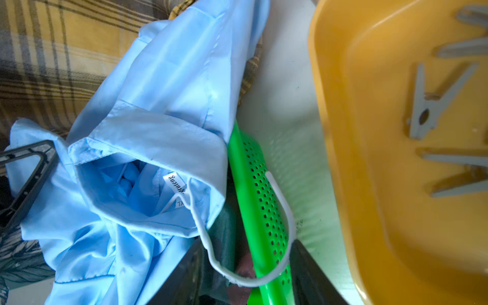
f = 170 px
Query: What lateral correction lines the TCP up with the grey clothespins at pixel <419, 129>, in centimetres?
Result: right: 13 centimetres
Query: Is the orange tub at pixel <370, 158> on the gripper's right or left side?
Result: right
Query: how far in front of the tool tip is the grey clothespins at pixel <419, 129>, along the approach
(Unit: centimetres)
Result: roughly 6 centimetres
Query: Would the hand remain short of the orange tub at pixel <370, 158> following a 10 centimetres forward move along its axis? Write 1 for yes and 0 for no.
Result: 0
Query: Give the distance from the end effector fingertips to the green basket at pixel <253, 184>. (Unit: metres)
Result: roughly 0.05 metres
